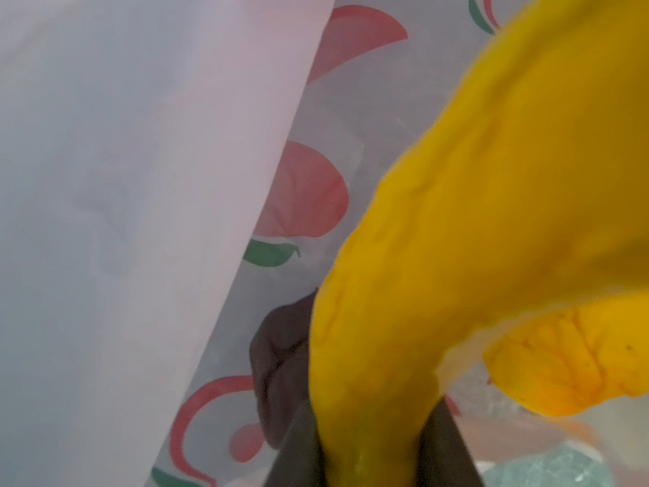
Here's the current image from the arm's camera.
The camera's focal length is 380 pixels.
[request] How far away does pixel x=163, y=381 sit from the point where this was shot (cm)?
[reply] 22.8 cm
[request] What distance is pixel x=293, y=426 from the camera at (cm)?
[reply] 8.7 cm
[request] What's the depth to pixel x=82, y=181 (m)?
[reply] 0.260 m
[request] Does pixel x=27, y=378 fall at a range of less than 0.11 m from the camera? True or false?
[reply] false
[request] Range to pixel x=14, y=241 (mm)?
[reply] 273 mm
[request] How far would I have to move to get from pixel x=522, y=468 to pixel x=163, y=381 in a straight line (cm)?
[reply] 18.6 cm
